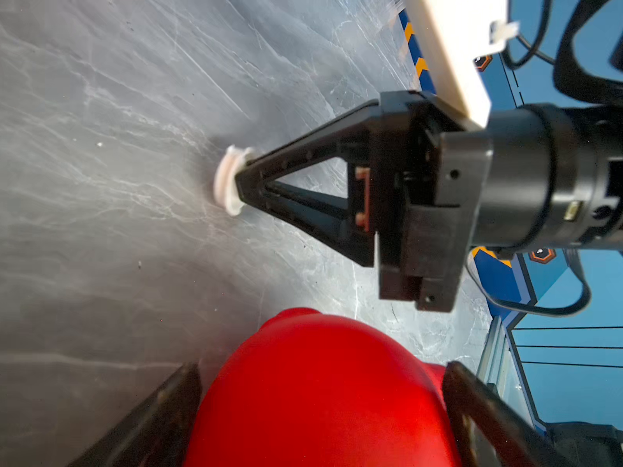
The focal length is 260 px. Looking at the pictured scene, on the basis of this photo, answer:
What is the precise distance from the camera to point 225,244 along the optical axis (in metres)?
0.152

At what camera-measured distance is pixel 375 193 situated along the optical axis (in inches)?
4.06

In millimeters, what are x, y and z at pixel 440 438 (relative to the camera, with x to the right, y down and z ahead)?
(37, 55, 74)

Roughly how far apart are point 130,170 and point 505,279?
2.267 ft

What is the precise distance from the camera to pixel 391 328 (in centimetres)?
25.4

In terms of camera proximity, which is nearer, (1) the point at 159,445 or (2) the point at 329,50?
(1) the point at 159,445

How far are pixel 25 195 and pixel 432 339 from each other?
0.355 metres

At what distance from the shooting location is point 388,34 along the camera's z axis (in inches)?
18.00

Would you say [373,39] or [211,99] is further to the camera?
[373,39]

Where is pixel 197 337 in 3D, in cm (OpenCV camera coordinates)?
(-5.5, 4.8, 13.1)

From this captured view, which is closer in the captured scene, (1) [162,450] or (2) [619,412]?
(1) [162,450]

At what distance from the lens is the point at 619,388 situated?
18.98 inches

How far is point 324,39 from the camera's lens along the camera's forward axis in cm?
28.5

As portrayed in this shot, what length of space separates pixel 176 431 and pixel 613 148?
0.175 meters

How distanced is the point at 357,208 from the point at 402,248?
1.31 inches

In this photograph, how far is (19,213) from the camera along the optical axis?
0.099 metres

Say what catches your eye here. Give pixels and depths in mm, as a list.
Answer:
- small white plug [229,182]: 147 mm
- red piggy bank [322,404]: 72 mm

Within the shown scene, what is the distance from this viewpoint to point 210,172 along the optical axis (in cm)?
15.5
